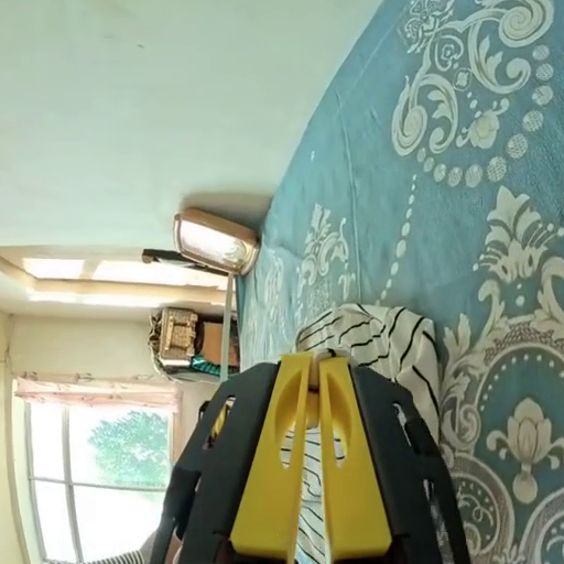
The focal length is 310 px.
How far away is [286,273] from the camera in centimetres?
88.6

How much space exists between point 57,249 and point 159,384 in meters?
2.31

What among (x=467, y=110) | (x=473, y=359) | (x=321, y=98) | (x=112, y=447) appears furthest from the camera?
(x=112, y=447)

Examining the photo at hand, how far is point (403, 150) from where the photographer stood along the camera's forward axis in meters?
0.37

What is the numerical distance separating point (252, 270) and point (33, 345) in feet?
12.50

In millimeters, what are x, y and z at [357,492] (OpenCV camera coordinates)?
(17, 48, 58)

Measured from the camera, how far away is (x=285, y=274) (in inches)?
35.41

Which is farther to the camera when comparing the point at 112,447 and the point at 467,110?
the point at 112,447

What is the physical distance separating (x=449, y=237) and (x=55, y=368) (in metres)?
4.57

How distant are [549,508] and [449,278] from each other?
0.20 m

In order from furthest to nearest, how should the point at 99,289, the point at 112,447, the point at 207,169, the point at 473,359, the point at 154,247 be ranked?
the point at 112,447, the point at 99,289, the point at 154,247, the point at 207,169, the point at 473,359

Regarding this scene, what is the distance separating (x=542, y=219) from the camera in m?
0.17

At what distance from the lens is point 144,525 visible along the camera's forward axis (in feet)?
10.58

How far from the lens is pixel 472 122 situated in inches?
9.93

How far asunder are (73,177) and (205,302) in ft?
6.49

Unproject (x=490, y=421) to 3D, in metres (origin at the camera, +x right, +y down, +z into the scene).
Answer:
(0.155, 0.095, 0.177)

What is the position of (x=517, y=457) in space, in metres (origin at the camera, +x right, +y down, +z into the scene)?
(0.161, 0.109, 0.145)

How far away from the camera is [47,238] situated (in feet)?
5.14

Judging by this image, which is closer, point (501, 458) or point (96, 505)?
point (501, 458)

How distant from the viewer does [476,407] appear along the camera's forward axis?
19.4 centimetres

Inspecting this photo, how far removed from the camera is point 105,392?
3.45 metres

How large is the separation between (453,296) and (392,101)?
1.069ft

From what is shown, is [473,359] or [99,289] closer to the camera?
[473,359]
